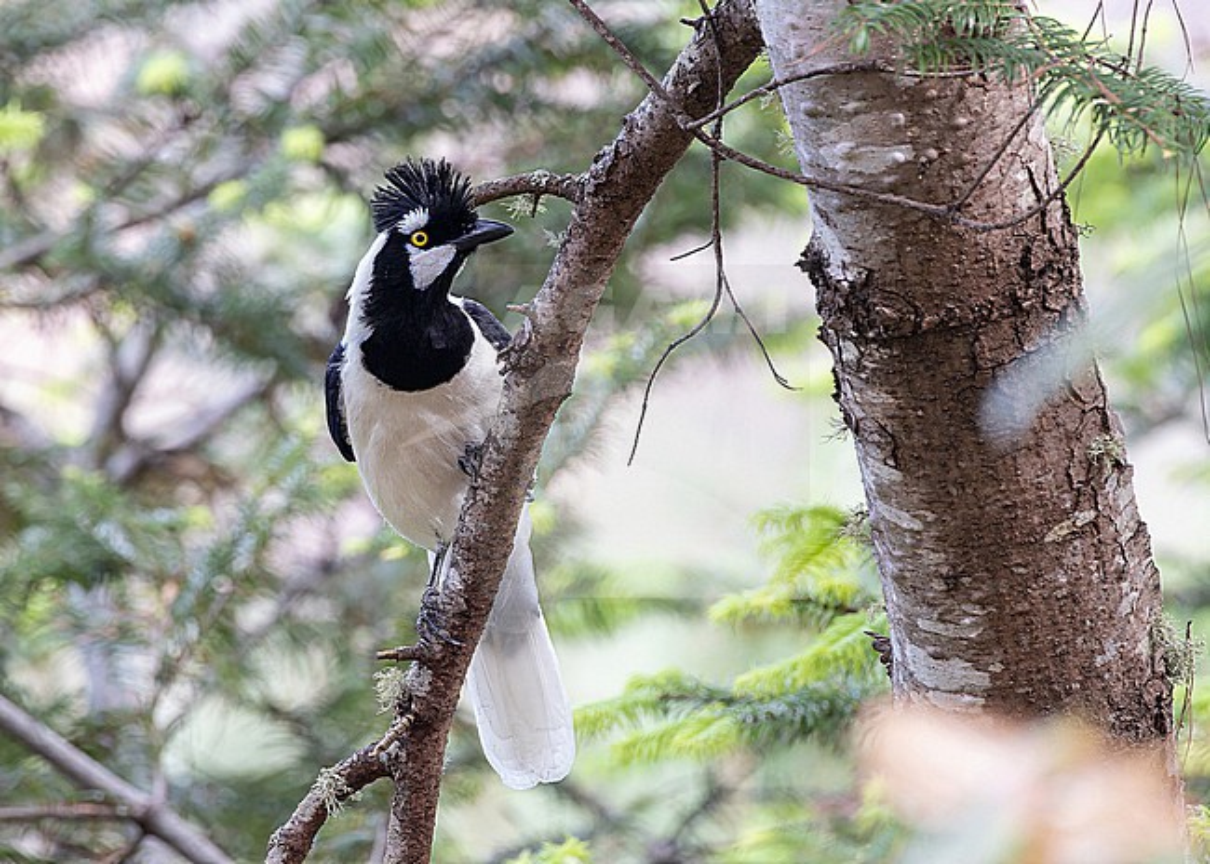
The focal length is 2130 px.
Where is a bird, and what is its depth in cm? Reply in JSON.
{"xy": [436, 438], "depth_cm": 113.1}
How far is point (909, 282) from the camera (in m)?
0.81
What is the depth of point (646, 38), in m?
1.45
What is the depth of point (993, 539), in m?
0.84
